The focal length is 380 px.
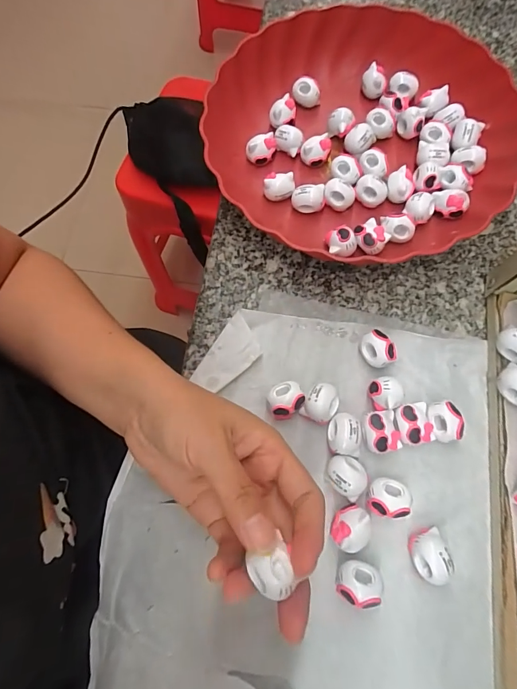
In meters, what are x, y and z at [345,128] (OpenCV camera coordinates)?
(0.074, -0.185, 0.304)

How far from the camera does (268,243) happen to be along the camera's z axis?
305 mm

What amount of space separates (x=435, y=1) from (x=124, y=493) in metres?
0.55

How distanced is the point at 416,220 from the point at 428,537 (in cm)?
21.6

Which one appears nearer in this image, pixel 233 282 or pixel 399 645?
pixel 399 645

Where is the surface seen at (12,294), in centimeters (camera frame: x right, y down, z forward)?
(-17.7, -3.9, 28.4)

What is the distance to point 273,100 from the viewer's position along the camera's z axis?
32.2 cm

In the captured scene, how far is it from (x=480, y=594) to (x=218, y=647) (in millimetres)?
154

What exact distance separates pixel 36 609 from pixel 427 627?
0.21 meters

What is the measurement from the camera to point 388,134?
31.0cm

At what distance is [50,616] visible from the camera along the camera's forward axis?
233 millimetres

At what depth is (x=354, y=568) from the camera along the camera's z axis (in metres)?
0.23

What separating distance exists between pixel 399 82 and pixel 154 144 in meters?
0.45

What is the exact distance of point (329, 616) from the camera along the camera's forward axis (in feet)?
0.78

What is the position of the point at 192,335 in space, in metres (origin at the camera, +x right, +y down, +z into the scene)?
(-0.048, -0.010, 0.290)

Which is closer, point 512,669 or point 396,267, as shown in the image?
point 512,669

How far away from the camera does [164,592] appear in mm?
247

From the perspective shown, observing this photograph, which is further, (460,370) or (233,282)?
(233,282)

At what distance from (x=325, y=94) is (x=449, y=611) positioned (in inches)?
16.18

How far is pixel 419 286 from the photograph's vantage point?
0.29m

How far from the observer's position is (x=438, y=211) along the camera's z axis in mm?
287
